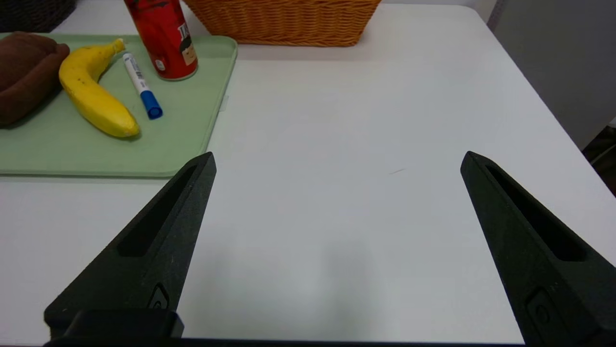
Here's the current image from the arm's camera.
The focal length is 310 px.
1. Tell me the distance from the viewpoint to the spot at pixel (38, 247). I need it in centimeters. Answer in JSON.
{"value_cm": 25.7}
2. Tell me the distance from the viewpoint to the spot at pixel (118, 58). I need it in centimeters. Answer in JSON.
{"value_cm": 44.6}
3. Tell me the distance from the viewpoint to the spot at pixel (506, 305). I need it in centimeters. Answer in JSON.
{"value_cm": 23.0}
